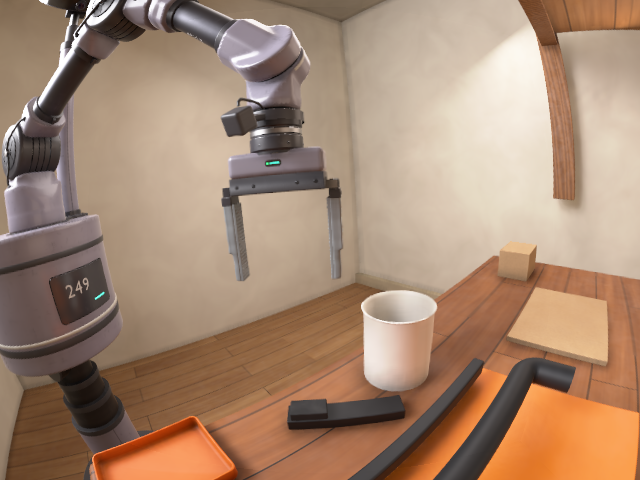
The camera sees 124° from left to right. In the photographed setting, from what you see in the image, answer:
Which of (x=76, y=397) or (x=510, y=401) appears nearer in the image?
(x=510, y=401)

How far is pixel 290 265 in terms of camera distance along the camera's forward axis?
235.5 centimetres

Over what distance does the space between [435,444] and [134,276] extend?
188.6 cm

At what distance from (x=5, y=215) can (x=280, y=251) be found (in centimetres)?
197.5

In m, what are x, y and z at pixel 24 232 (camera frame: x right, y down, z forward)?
(-0.541, -0.014, 0.350)

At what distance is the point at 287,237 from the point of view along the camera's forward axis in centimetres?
230.5

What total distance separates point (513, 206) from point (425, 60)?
1.248m

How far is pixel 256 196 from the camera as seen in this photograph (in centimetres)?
208.9

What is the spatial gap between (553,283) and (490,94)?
1.469m

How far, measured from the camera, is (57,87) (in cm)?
32.7

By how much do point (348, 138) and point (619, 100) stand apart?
220.6 centimetres

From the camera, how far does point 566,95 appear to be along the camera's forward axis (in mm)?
1068

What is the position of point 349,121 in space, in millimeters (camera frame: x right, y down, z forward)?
(272, -1091, 2575)

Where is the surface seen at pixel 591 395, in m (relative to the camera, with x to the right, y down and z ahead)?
(0.419, 0.240, 0.274)

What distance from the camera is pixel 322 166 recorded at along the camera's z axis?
31.7 centimetres

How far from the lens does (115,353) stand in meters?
1.521

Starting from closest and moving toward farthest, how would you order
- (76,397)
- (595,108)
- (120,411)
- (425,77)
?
(76,397), (120,411), (595,108), (425,77)

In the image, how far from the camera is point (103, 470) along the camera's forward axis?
0.743 ft

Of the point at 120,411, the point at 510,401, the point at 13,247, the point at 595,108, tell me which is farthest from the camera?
the point at 595,108

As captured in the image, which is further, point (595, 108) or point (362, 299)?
point (362, 299)

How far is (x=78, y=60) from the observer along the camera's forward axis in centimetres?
31.6

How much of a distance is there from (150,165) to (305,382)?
5.481ft

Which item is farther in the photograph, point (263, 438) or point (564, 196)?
point (564, 196)
